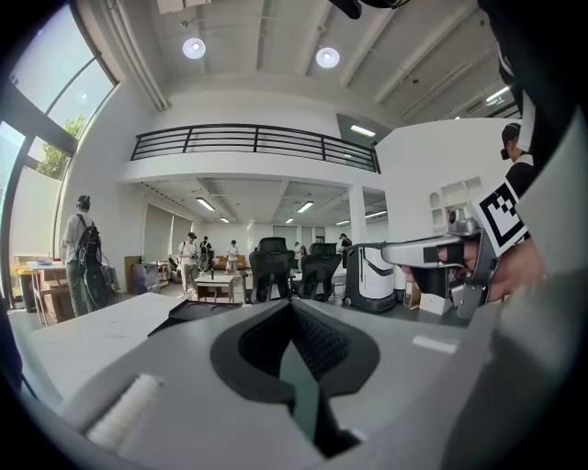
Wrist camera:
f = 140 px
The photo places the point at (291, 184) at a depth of 3.37m.
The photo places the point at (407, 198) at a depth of 2.51m.
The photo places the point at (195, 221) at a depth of 5.35m.
